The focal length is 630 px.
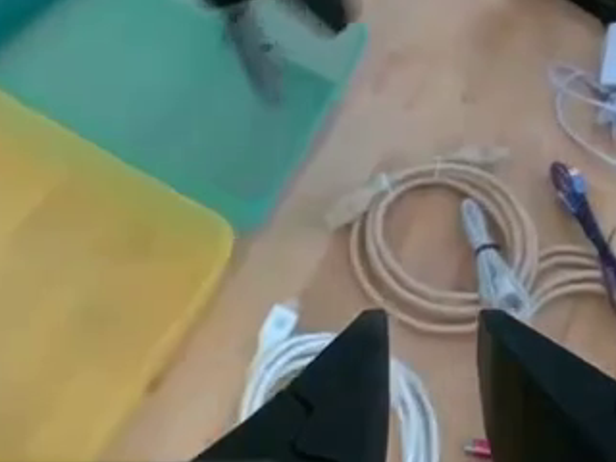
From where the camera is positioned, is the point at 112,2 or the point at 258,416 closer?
the point at 258,416

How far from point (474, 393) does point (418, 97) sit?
25.6 centimetres

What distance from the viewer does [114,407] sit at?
1.287 feet

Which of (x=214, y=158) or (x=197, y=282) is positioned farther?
(x=214, y=158)

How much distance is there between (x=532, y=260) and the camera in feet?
1.573

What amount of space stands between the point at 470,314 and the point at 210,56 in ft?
0.965

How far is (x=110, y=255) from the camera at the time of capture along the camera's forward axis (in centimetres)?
43.5

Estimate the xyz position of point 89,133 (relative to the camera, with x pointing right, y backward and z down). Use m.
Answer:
(-0.159, -0.476, -0.072)

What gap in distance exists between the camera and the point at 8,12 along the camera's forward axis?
1.605 feet

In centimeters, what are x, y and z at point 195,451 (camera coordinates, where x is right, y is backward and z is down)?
(-6.7, -39.1, 13.5)

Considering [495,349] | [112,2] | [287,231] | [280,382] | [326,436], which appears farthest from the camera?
[112,2]

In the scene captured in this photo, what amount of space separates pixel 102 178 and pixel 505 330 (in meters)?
0.372

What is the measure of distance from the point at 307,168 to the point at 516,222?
0.175 m

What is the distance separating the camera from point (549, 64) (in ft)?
1.895

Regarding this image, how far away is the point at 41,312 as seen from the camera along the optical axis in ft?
1.353

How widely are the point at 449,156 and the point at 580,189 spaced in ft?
0.368

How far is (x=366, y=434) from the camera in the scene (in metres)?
0.071

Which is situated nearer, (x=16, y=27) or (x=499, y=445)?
(x=499, y=445)

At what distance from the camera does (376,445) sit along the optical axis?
8.0 cm

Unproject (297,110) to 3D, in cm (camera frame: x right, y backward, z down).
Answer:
(-0.7, -51.0, -9.8)

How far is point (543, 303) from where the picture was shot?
46.6 centimetres

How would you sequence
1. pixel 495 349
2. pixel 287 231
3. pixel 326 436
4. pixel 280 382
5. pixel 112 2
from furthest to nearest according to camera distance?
pixel 112 2
pixel 287 231
pixel 280 382
pixel 495 349
pixel 326 436

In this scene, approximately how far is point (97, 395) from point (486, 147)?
0.354 meters
